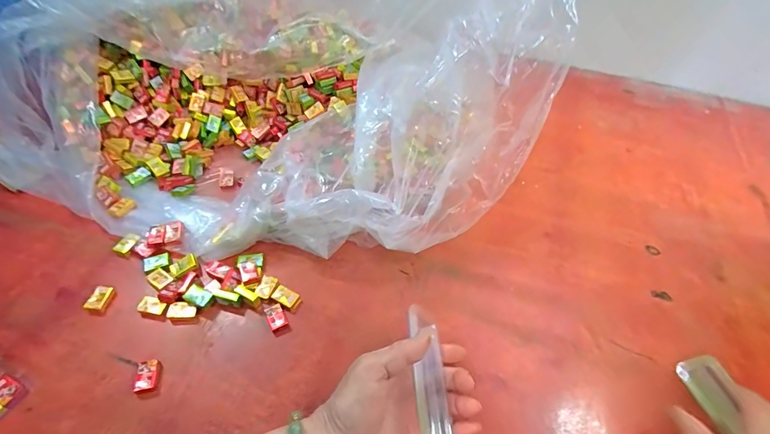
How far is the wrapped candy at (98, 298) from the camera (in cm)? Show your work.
Edge pixels: (108, 286), (91, 310)
True size: about 2.9 cm
Size in the image = sqrt((108 - 91)^2 + (310 - 286)^2) = 29 px
Focal length: about 380 px
Depth = focal length * true size / size in the image = 380 * 2.9 / 29 = 38.0 cm
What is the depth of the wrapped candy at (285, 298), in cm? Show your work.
Edge pixels: (274, 290), (298, 304)
True size: about 2.8 cm
Size in the image = sqrt((298 - 274)^2 + (304 - 290)^2) = 28 px
Depth = focal length * true size / size in the image = 380 * 2.8 / 28 = 38.0 cm
